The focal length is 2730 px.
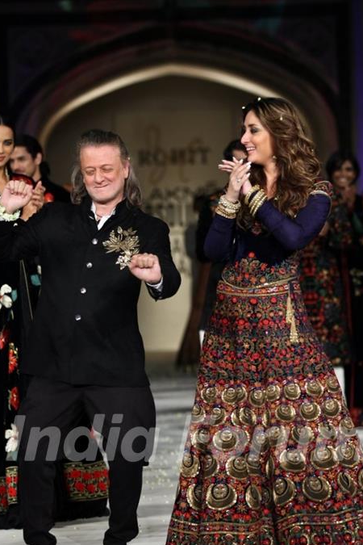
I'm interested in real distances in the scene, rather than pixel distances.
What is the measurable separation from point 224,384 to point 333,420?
35cm

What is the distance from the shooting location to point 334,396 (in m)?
8.09

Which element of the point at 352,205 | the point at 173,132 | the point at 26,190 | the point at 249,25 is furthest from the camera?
the point at 173,132

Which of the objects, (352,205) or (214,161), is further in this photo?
(214,161)

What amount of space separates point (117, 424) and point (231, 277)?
63 cm

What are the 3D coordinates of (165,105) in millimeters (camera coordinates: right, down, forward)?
(-165, -1750, 28630)

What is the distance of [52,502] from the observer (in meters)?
8.27

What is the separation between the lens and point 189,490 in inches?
318

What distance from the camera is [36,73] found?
23574mm

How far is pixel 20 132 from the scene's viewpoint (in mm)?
23489

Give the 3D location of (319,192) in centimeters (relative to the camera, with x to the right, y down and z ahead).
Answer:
(41, -24, 809)

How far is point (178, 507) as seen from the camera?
26.5 ft

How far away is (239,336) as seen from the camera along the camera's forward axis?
811 centimetres

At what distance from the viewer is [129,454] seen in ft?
26.2

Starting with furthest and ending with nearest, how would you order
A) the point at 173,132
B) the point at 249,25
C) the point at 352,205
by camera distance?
the point at 173,132 → the point at 249,25 → the point at 352,205

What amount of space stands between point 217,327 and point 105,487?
7.98 feet

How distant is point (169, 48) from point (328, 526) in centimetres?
1646

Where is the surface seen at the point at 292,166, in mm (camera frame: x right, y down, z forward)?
(330, -314, 8106)

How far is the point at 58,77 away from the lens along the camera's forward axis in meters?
23.7

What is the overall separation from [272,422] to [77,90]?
16.6 metres

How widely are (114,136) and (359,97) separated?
1524cm

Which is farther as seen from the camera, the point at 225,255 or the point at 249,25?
the point at 249,25

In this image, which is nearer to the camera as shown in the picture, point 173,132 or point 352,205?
point 352,205
